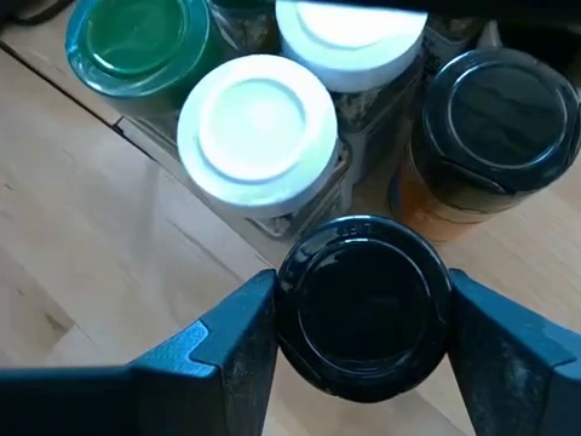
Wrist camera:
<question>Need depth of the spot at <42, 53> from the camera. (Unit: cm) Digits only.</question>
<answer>31.3</answer>
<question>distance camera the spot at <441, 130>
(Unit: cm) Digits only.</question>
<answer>10.2</answer>
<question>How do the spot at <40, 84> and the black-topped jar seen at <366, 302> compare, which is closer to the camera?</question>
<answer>black-topped jar seen at <366, 302></answer>
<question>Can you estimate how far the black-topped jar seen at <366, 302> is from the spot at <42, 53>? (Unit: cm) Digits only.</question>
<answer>33.3</answer>
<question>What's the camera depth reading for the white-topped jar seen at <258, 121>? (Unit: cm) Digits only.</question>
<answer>10.9</answer>
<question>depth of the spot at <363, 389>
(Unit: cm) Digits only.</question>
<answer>9.0</answer>
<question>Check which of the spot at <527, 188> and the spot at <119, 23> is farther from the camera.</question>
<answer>spot at <119, 23></answer>
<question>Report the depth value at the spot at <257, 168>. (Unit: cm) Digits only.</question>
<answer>10.7</answer>
